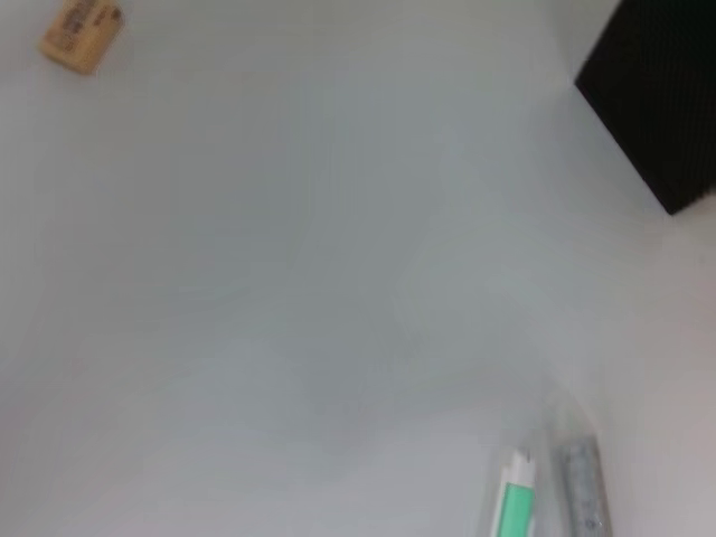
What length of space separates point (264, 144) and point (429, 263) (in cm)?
8.4

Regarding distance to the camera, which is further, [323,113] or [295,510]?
[323,113]

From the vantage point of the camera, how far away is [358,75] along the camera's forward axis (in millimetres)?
288

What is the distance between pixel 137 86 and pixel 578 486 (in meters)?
0.23

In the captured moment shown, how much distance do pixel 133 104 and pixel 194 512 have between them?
166 millimetres

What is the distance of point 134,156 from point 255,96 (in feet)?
0.18

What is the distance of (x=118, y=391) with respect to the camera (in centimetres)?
25.7

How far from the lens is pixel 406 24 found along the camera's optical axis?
294mm

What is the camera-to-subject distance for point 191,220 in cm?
27.3

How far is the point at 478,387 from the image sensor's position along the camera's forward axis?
0.25 meters

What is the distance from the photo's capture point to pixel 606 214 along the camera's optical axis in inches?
10.63

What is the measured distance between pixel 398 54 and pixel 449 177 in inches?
2.35

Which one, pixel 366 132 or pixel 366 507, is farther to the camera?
pixel 366 132

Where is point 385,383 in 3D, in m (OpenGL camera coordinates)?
(0.007, -0.043, -0.255)

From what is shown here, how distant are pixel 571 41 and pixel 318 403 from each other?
0.603ft

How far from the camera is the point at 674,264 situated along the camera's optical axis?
0.26 meters

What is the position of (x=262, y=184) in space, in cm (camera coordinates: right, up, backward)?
(-4.2, 3.5, -27.7)

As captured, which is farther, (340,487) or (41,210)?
(41,210)

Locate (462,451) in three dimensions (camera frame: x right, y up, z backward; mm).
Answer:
(35, -66, -248)

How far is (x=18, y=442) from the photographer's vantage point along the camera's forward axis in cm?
25.3

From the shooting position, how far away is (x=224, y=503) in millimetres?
246
